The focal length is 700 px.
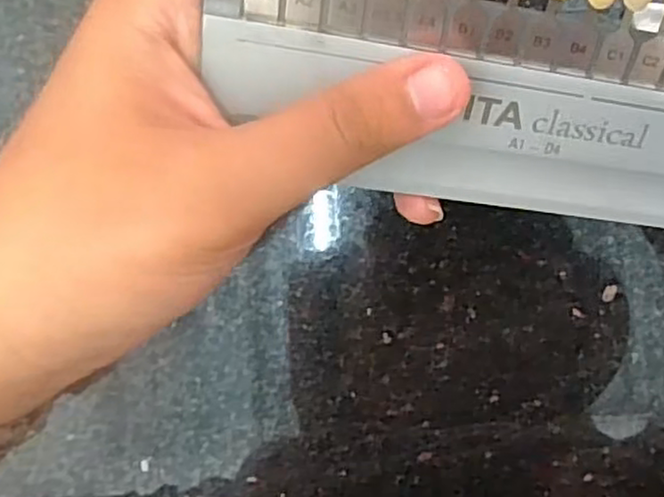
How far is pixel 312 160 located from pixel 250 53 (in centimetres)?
2.8

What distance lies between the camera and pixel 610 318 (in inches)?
8.04

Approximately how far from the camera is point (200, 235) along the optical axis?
5.68 inches

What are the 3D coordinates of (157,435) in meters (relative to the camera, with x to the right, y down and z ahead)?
(-0.046, 0.050, 0.223)

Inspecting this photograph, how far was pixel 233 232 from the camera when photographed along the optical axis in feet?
0.478

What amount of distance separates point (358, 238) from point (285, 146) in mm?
71

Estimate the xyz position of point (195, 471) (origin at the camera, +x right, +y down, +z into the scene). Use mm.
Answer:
(-35, 61, 223)

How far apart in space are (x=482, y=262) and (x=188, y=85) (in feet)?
0.326

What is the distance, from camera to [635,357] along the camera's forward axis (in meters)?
0.205

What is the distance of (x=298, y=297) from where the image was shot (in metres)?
0.213

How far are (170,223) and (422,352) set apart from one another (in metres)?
0.097

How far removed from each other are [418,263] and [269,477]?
0.074 meters

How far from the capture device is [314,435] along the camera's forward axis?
8.61 inches

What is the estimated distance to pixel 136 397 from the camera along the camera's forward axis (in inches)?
8.73

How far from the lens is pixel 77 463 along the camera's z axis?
0.225 metres

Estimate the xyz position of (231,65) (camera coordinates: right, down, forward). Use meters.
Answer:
(-0.020, -0.039, 0.152)

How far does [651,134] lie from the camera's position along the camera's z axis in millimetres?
152

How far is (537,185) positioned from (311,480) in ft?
0.363

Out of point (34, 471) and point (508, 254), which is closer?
point (508, 254)
